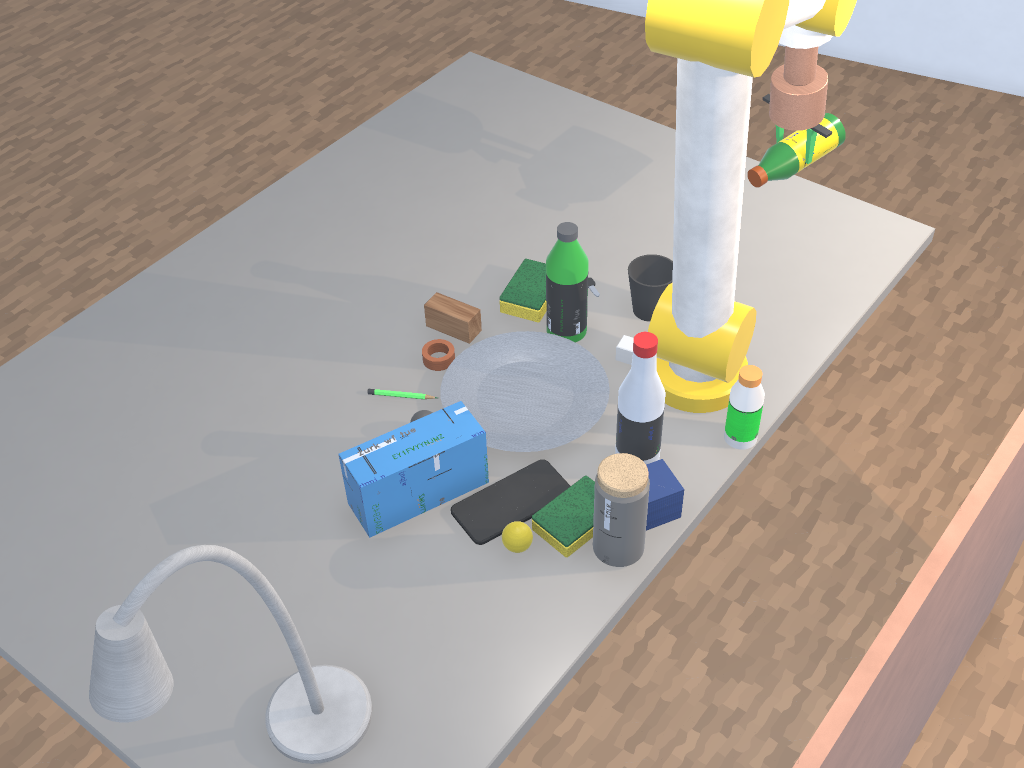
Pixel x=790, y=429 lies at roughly 279 cm from the camera.
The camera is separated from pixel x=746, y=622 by 242 cm.
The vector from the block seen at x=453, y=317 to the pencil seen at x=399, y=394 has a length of 15 cm.
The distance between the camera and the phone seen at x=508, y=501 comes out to 158 cm.
